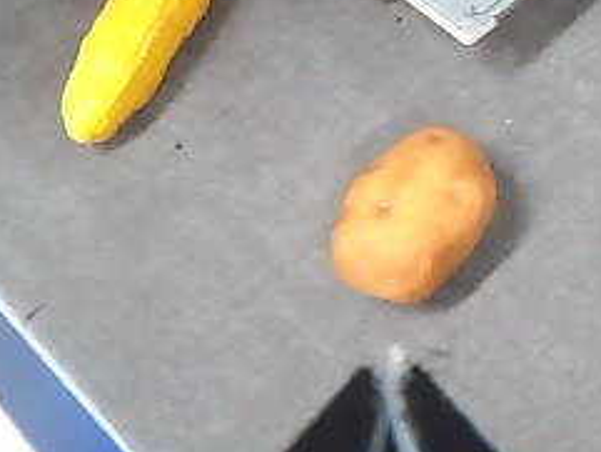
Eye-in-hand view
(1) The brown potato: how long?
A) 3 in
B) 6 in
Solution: A)
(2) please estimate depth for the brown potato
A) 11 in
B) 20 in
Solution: B)
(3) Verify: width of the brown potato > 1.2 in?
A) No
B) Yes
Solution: B)
